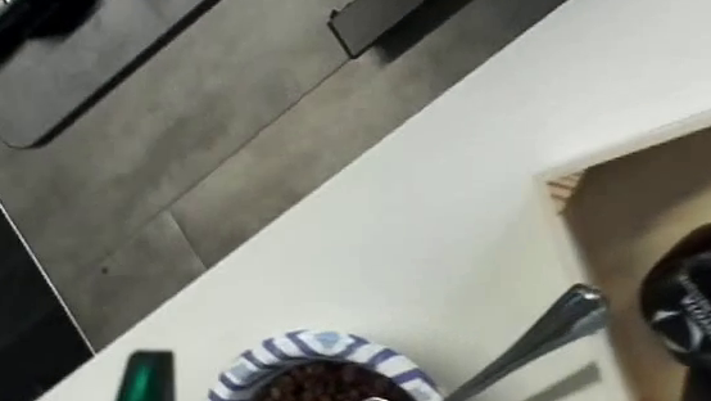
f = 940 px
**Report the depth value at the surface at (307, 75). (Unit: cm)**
145.5 centimetres.

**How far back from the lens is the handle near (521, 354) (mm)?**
406 millimetres.

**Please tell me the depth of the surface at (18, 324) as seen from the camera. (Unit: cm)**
166.5 centimetres.

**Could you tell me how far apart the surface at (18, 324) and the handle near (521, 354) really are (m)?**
1.444 metres.

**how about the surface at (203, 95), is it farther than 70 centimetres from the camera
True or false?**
True.

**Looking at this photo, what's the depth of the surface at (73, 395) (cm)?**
54.9 centimetres.

